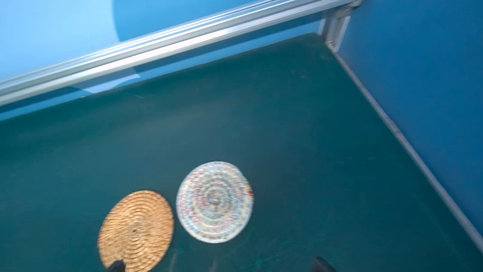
Q1. Say how far the tool tip is from the cream coaster at (x=214, y=202). (Unit: inches)
A1. 7.0

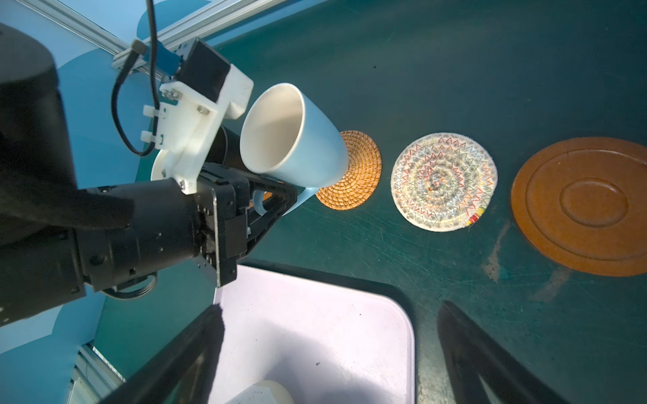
Q2. Say how far the tool tip is from the smooth light blue mug at (x=297, y=140). (Unit: inches)
A2. 4.9

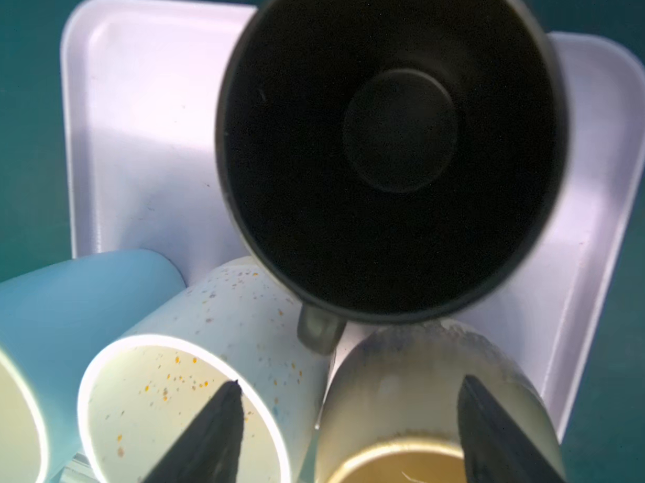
Q3. Say how far the tool tip is from the black cup at (x=386, y=136). (Unit: inches)
A3. 4.8

